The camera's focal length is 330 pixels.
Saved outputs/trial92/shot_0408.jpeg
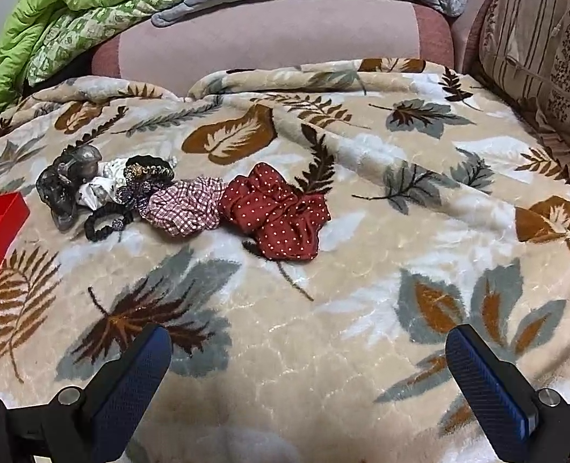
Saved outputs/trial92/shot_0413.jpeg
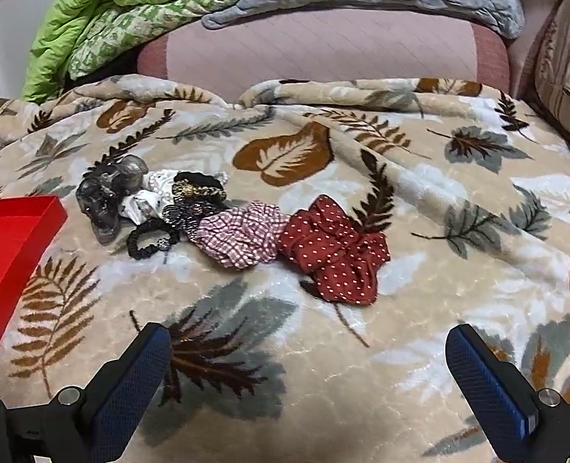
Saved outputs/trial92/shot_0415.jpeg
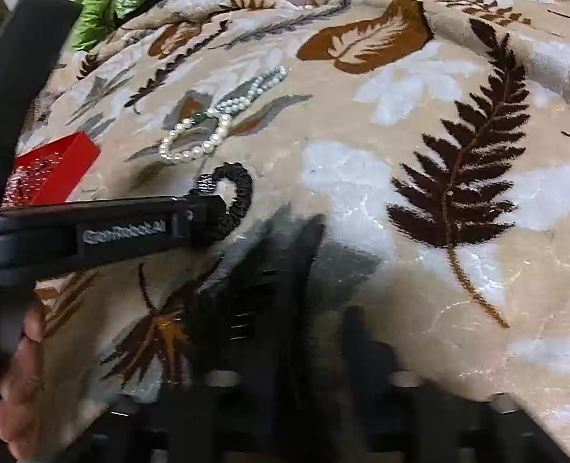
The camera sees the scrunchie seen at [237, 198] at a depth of 0.19 m.
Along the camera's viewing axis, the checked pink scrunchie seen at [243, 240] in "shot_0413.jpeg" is 0.26 m out.
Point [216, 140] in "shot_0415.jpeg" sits 0.24 m from the camera.
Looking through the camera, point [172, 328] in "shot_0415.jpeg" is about 0.16 m away.
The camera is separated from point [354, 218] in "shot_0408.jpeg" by 0.31 m.
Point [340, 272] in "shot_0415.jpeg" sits 0.13 m from the camera.
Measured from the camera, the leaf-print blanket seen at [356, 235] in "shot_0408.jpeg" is 0.29 m away.
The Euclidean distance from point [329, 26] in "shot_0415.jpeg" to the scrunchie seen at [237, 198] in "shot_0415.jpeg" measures 0.25 m.
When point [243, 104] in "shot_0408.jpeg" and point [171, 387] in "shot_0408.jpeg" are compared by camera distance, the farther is point [243, 104] in "shot_0408.jpeg".
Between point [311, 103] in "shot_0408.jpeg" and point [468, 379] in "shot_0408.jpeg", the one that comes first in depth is point [468, 379] in "shot_0408.jpeg".
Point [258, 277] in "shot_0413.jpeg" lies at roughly 0.27 m from the camera.
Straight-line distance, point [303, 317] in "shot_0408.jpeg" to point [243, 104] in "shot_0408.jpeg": 0.36 m.
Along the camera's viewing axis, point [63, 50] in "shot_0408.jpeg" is 0.53 m out.
